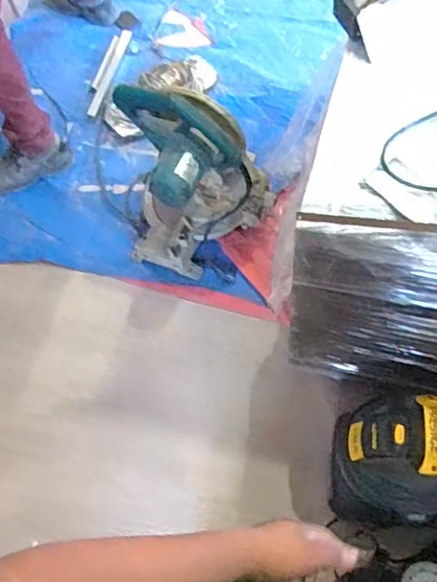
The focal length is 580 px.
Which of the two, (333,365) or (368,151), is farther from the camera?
(333,365)

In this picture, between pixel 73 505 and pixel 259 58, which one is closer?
pixel 73 505

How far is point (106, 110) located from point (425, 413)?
1431 millimetres

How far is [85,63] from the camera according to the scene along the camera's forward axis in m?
2.172

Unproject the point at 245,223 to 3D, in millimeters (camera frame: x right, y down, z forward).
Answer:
(78, -187, 1650)

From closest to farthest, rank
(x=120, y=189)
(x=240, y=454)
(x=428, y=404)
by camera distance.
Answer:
(x=428, y=404)
(x=240, y=454)
(x=120, y=189)

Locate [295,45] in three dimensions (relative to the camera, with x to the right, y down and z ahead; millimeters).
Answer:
(277, -872, 2109)

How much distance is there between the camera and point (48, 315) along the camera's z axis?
1695 mm

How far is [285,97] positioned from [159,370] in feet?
3.452

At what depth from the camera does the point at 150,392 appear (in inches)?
63.72

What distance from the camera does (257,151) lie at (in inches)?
76.29

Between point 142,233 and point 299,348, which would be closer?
point 299,348

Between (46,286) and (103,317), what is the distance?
0.186 metres

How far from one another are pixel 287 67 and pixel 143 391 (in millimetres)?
1239

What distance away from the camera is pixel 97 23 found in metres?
2.179

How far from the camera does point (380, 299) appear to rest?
0.958 metres

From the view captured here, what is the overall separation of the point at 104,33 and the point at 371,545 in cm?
193.6

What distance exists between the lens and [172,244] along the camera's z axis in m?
1.633

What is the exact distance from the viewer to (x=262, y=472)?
1.426 meters

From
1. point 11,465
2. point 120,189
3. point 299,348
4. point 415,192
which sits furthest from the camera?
point 120,189

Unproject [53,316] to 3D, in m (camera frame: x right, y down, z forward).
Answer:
(-0.468, 0.076, 1.690)

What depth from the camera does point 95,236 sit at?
5.740ft

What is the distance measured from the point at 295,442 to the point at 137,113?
2.886 feet
